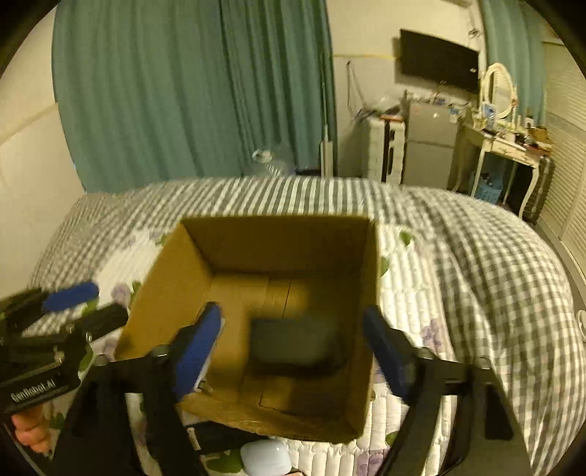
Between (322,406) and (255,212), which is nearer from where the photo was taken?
(322,406)

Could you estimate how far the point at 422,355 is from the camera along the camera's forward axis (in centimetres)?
7.2

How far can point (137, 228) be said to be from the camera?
15.76 inches

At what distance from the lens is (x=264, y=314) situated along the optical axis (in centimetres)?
27.0

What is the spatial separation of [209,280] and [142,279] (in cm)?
13.4

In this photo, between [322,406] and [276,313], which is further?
[276,313]

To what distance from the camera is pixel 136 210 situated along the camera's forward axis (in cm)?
45.6

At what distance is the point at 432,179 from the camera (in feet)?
4.788

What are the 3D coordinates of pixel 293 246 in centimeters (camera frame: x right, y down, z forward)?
(0.1, 0.1, 24.2)

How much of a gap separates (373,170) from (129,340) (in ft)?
5.534

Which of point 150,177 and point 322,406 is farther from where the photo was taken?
point 150,177

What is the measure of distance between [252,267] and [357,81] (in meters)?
1.896

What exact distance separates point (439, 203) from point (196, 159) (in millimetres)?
1518

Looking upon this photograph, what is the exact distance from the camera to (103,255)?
347 mm

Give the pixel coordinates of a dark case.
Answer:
[293,346]

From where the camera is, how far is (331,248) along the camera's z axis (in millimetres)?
234

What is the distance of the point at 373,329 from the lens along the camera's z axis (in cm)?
10.0

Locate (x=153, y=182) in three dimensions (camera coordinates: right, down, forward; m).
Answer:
(-0.814, -0.372, 1.105)
